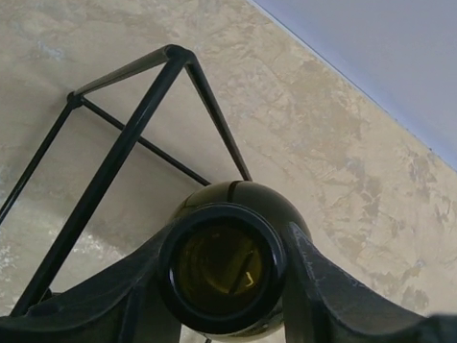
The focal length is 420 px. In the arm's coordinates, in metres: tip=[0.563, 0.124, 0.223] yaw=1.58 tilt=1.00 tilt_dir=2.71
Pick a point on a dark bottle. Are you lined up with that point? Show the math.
Dark bottle: pixel (224, 257)
Spot straight below the gripper: (97, 194)
Offset right in the picture ~ -0.022 m (measured in the arm's xy plane; from this camera angle, the point appears right of the landing spot)
Offset up in the picture ~ -0.003 m
Picture right, in the arm's axes = (cos(yaw), sin(yaw)) = (cos(1.58), sin(1.58)) = (-0.009, 1.000)
Picture up, in the arm's axes = (-sin(yaw), cos(yaw)) = (-1.000, -0.009)
Move = offset right * picture right + offset up * picture up = -0.022 * (-0.009, 1.000) + (-0.003) * (-1.000, -0.009) = (0.003, -0.022) m
Target = tip + move = (0.563, 0.124) + (0.003, -0.022) = (0.566, 0.102) m
Length of the move = sqrt(0.003**2 + (-0.022)**2) = 0.022 m
Lined up (within 0.02 m)? 0.022 >= 0.02, so no
